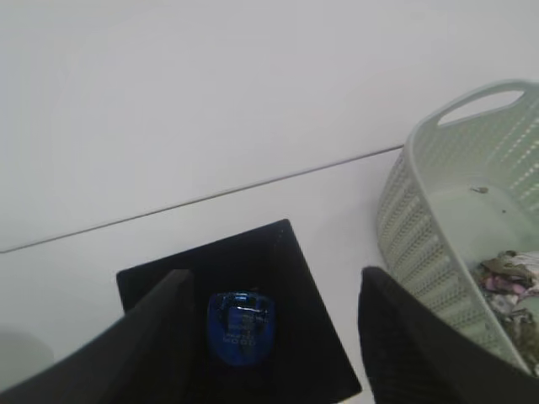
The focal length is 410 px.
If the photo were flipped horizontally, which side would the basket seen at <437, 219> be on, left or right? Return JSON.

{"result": "left"}

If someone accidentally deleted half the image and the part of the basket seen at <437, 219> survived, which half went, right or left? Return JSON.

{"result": "left"}

